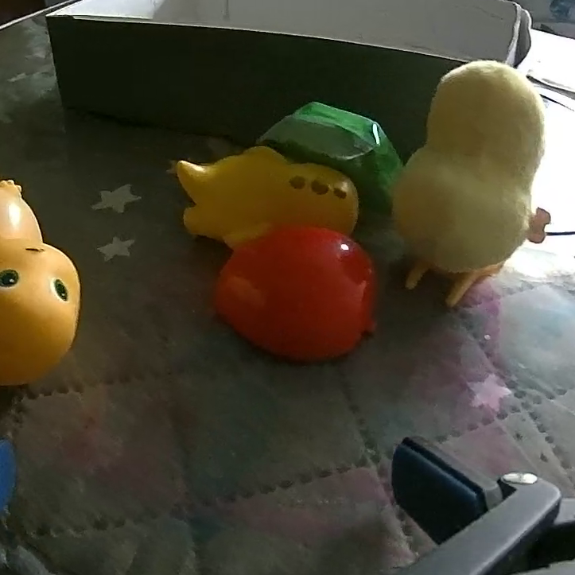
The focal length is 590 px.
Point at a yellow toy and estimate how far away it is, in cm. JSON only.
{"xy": [257, 191], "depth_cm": 22.7}
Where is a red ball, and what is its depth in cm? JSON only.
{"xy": [297, 291], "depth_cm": 19.3}
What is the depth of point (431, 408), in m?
0.176
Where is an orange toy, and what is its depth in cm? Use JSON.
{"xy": [9, 291], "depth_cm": 17.0}
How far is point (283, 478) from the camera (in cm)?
16.3
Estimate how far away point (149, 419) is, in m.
0.183
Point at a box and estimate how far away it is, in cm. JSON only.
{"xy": [200, 47], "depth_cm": 30.0}
